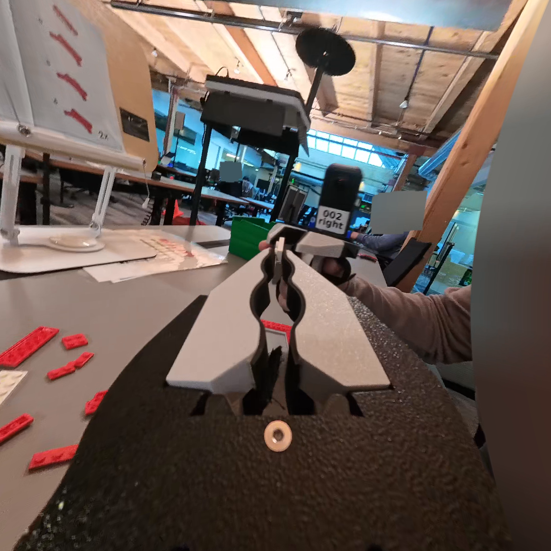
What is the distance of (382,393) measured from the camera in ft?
0.203

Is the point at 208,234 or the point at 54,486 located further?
the point at 208,234

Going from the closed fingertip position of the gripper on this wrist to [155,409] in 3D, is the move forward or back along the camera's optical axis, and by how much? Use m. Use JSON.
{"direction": "back", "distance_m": 0.094}

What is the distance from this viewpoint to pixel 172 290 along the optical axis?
37.3cm

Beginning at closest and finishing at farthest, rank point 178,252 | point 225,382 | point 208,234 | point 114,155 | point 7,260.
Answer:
point 225,382 < point 7,260 < point 114,155 < point 178,252 < point 208,234

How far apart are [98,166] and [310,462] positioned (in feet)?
6.581

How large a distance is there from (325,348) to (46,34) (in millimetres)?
487

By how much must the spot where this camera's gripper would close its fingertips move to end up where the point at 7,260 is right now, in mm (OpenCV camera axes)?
(-352, -5, 152)

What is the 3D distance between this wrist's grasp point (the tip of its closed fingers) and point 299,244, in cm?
2.0

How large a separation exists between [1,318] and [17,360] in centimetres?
7.1

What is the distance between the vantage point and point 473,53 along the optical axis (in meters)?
2.559

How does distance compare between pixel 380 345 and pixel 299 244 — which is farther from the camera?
pixel 299 244

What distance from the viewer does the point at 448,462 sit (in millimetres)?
49

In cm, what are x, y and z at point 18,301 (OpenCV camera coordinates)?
(-27.9, 2.8, 25.1)

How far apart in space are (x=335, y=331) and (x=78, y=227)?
0.594m

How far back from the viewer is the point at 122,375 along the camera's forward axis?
2.58 inches

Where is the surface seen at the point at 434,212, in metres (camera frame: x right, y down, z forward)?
(1.125, -0.448, 1.637)

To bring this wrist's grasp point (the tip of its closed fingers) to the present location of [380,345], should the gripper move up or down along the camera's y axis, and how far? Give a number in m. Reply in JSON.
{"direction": "down", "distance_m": 0.038}

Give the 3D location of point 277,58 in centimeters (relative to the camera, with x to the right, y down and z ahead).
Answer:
(4.2, -427.8, 455.5)

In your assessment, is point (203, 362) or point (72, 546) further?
point (203, 362)

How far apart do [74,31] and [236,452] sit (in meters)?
0.529

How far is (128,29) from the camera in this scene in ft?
1.334

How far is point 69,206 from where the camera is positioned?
3.036 metres

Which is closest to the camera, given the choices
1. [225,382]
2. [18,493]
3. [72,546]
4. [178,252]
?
[72,546]

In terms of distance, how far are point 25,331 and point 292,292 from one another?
0.903 feet

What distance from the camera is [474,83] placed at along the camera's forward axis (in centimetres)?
353.1

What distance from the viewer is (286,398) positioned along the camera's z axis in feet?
0.769
